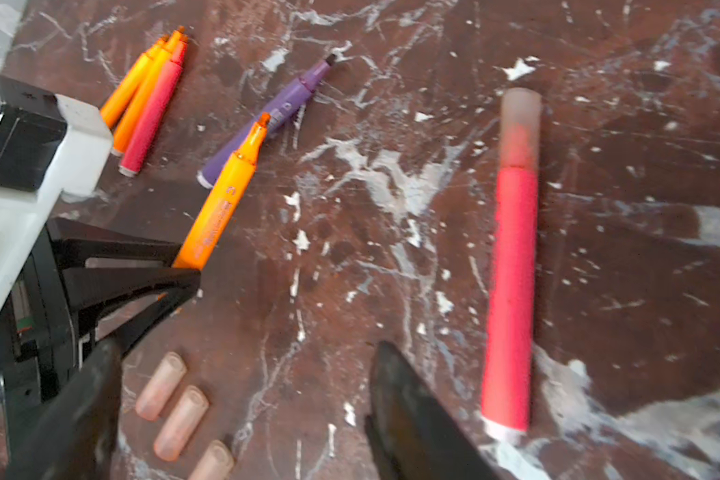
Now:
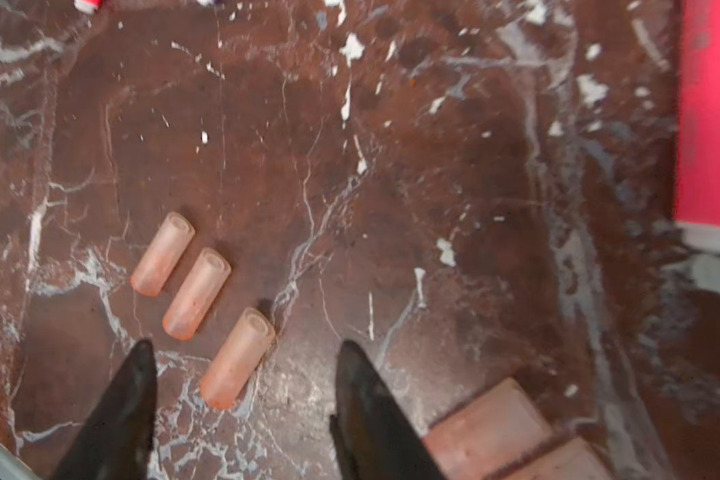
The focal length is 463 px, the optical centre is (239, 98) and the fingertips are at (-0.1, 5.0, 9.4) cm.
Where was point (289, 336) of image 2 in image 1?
[243, 468]
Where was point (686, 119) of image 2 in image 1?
[487, 339]
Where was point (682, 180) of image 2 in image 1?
[485, 385]
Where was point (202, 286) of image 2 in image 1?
[184, 418]
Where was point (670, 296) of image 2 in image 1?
[482, 470]
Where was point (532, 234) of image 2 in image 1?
[402, 408]
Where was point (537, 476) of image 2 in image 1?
out of view
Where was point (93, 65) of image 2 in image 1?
[128, 218]
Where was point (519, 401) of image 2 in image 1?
out of view
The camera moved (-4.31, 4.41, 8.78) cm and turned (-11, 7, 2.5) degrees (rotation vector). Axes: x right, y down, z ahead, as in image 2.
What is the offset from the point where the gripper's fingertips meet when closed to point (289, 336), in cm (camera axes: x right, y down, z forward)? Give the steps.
Same point in image 1: (243, 468)
Lens distortion: small
Without the rotation = (243, 468) rotated by (11, -7, -2.5) degrees = (202, 342)
Disparity in x = 202 - 289 = -87 px
Pixels from centre = 202 - 239 = -37 px
Depth = (focal length * move right - pixels from centre * move ahead) / disparity = (463 * (-4.31) - (-37) * 8.78) / (-87) = (-1995.53 - (-324.86)) / (-87) = -1670.67 / (-87) = 19.2 cm
Right of the camera ≈ 2.1 cm
Down from the camera ≈ 9.3 cm
From the fingertips = (right, down, depth) - fingertips = (2.1, 9.3, 19.2) - (-0.1, 5.0, 9.4) = (2.2, 4.3, 9.8) cm
Between the fingers? no
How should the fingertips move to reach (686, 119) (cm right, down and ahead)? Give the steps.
Same point in image 1: (487, 339)
Lens distortion: small
Without the rotation = (487, 339) rotated by (11, -7, -2.5) degrees = (411, 217)
Disparity in x = 411 - 686 = -275 px
Pixels from centre = 411 - 239 = 172 px
Depth = (focal length * move right - pixels from centre * move ahead) / disparity = (463 * (-4.31) - 172 * 8.78) / (-275) = (-1995.53 - 1510.16) / (-275) = -3505.69 / (-275) = 12.7 cm
Right of the camera = (x - centre x) * depth / focal length = (686 - 239) * 12.7 / 463 = 12.3 cm
Down from the camera = (y - centre y) * depth / focal length = (119 - 98) * 12.7 / 463 = 0.6 cm
From the fingertips = (right, down, depth) - fingertips = (12.3, 0.6, 12.7) - (-0.1, 5.0, 9.4) = (12.4, -4.4, 3.3) cm
Between the fingers? no
